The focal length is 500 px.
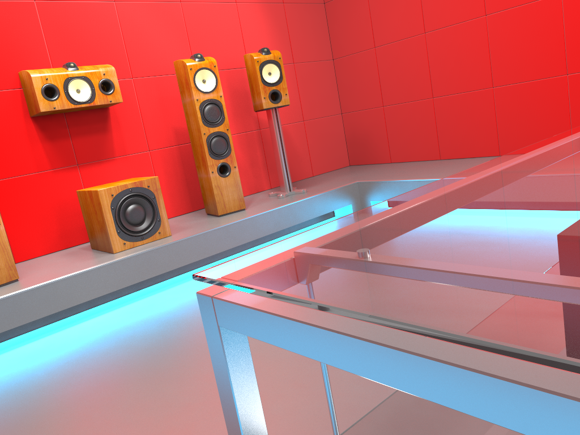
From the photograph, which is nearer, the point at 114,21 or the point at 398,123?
the point at 114,21

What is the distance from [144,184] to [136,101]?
2.89ft

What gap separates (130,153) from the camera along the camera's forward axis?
11.2 ft

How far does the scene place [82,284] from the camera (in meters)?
2.47

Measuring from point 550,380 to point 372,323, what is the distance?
0.09 meters

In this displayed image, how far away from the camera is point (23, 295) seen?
2.30 meters

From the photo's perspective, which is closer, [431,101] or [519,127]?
[519,127]

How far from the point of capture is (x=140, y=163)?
348 centimetres

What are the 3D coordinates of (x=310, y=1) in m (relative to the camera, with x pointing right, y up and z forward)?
(0.18, 1.91, 4.46)

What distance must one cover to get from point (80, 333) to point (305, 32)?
3.21m

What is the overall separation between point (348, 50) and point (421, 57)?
77cm

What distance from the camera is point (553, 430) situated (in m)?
0.20

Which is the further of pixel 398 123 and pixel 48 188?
pixel 398 123

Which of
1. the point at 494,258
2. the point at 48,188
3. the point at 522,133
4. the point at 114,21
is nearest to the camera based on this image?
the point at 494,258

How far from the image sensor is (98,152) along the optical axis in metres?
3.29

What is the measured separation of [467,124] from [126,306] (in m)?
2.79

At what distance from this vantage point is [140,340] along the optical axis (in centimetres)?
213

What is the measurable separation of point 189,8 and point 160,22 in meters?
0.28

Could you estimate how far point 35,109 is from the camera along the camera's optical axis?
2900 millimetres

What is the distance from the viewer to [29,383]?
75.2 inches

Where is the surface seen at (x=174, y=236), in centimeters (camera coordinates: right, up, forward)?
(-68, -11, 294)

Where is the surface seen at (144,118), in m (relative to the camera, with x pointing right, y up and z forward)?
(-1.01, 0.69, 3.48)

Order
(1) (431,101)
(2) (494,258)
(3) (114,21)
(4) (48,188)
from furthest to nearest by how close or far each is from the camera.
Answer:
(1) (431,101), (3) (114,21), (4) (48,188), (2) (494,258)
